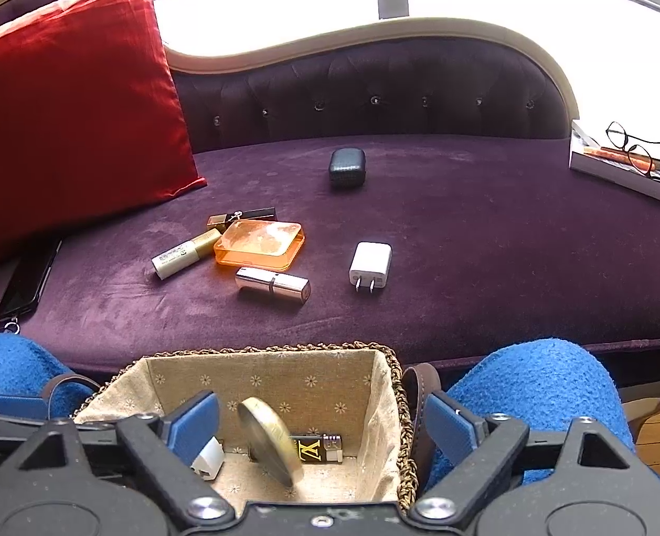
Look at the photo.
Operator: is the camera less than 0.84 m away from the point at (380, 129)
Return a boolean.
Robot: true
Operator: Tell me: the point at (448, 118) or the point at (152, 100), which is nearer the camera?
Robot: the point at (152, 100)
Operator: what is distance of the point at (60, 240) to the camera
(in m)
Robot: 0.478 m
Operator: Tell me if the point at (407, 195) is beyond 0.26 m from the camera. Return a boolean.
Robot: true
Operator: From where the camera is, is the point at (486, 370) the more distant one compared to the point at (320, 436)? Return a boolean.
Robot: false
